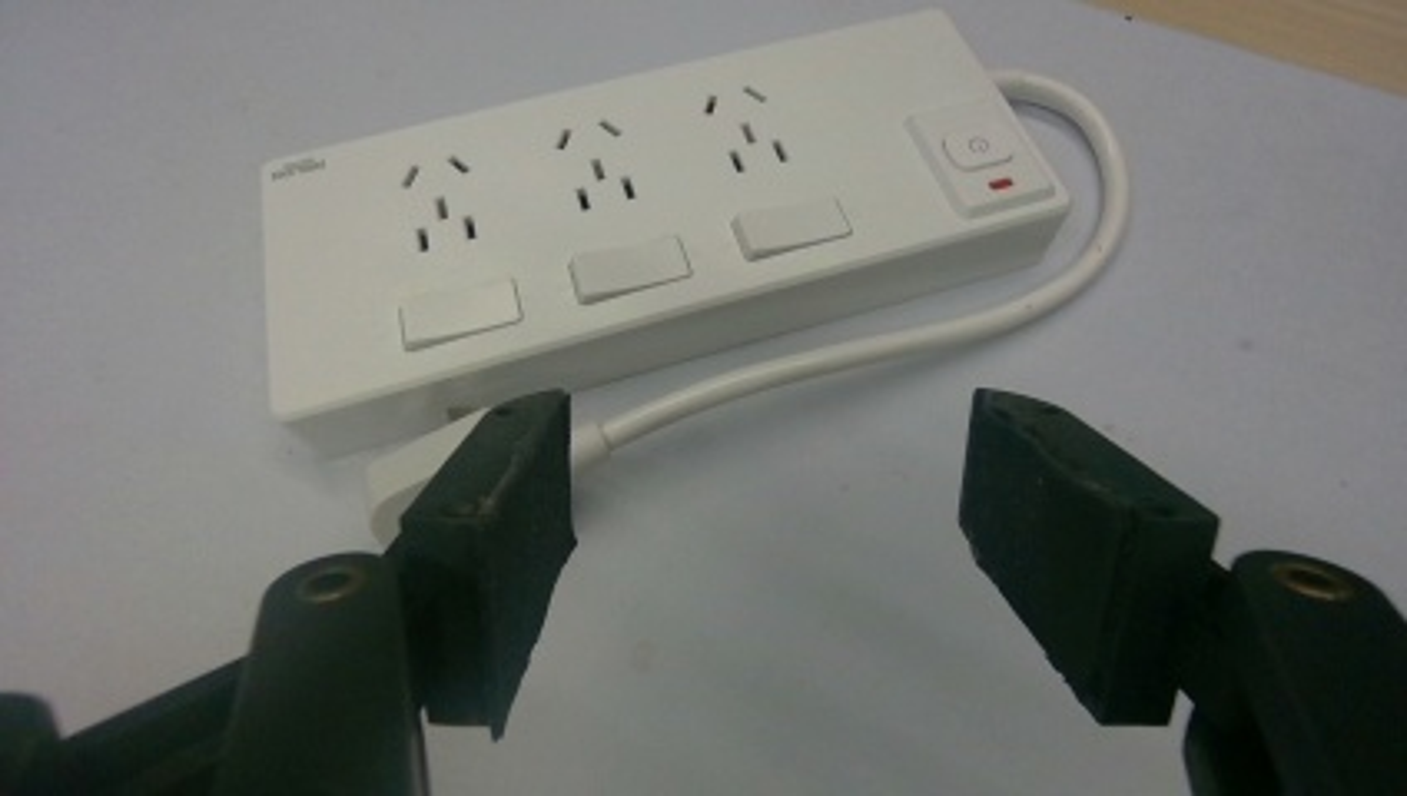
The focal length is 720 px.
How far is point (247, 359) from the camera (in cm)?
20.6
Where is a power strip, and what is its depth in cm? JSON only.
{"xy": [579, 237], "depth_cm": 19.3}
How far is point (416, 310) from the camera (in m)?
0.183
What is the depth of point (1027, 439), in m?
0.086
